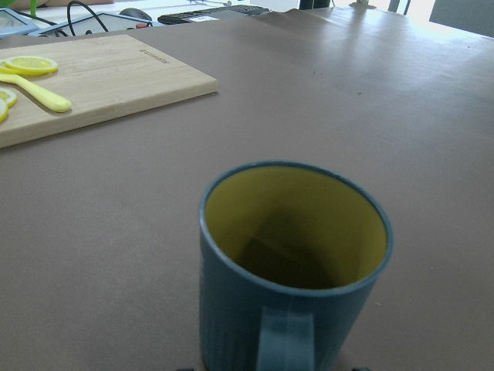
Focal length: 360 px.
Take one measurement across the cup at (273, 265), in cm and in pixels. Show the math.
True size ≈ 7.0 cm
Opposite edges: (201, 265), (384, 265)
Size in the image = 384 - 201 = 183 px
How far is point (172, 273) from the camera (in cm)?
23.9
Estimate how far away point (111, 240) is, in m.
0.256
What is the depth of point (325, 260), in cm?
20.1
